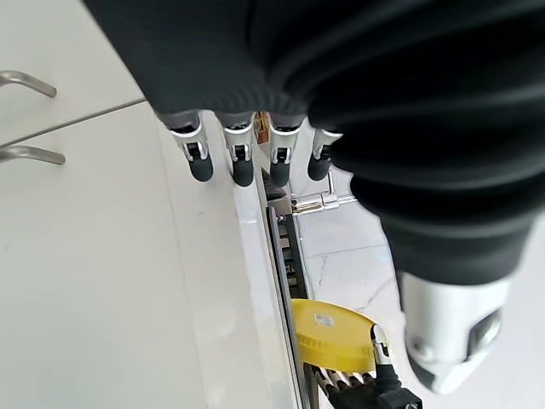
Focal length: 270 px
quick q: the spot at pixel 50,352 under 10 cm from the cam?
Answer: no
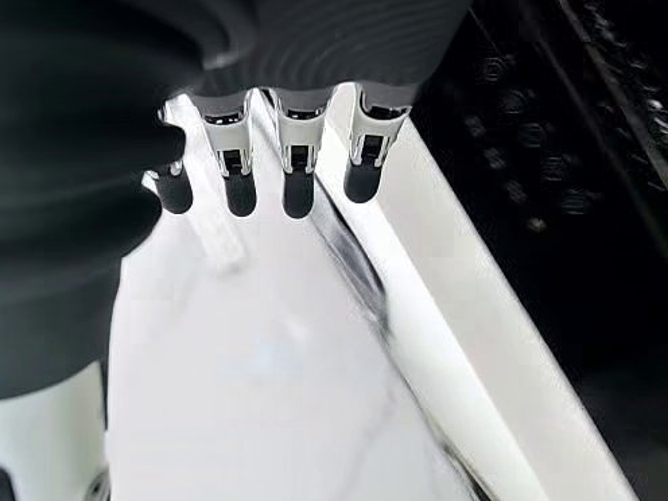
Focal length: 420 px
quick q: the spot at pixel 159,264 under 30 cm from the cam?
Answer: no
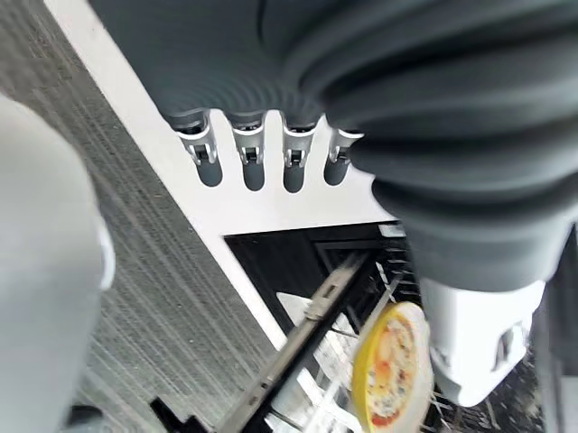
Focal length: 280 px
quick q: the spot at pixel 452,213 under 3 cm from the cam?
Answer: no
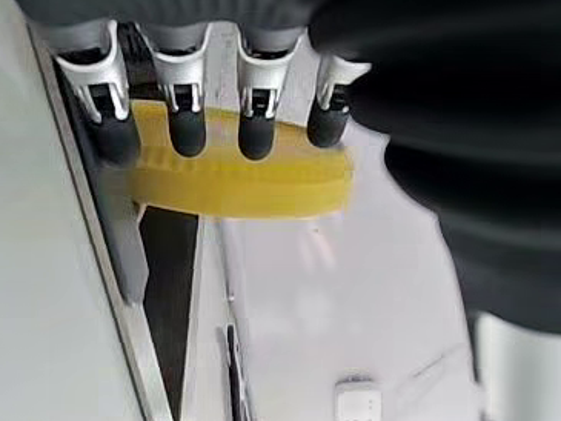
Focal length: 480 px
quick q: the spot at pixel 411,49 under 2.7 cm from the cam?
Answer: no
